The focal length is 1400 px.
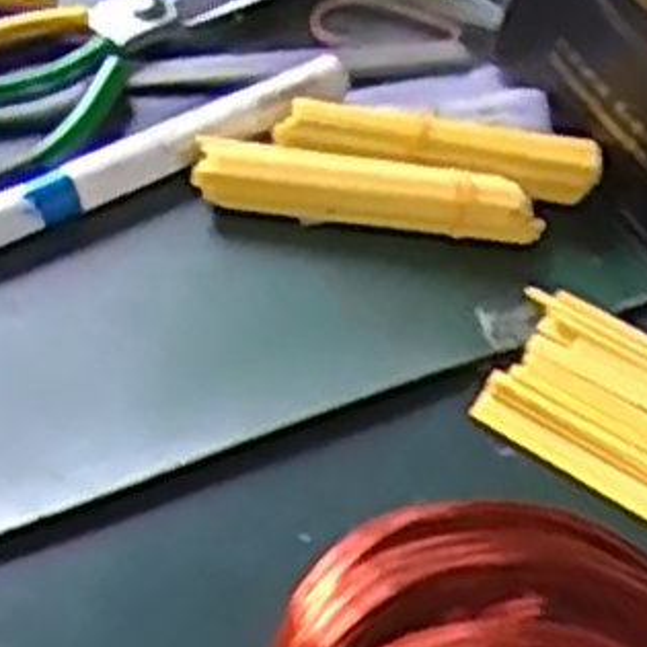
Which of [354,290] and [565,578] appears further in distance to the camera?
[354,290]

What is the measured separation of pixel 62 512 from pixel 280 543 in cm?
5.7

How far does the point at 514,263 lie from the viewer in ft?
1.426

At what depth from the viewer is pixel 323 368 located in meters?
0.399

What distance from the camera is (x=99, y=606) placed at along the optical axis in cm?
35.3

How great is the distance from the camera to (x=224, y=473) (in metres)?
0.375

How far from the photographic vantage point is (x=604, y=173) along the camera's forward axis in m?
0.442

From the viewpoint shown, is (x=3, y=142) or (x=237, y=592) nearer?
(x=237, y=592)

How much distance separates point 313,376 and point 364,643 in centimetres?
9.9

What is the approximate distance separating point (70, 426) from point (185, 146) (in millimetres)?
106

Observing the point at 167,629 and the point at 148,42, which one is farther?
the point at 148,42

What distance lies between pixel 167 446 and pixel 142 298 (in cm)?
5.8

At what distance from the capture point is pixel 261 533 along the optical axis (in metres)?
0.368

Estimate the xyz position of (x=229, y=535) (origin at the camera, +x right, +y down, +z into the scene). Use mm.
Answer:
(-25, 55, 366)

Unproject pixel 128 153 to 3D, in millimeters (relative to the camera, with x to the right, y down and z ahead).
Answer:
(-61, -53, 436)

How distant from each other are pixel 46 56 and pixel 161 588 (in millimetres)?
207

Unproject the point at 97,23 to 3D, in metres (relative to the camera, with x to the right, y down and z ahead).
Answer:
(-0.079, -0.105, 0.484)

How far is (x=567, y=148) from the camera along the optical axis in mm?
443

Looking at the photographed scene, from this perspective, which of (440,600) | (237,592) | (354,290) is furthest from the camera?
(354,290)

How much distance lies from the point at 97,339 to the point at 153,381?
25mm

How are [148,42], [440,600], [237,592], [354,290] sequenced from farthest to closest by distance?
[148,42]
[354,290]
[237,592]
[440,600]

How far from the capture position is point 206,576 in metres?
0.361

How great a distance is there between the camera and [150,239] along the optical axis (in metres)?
0.435
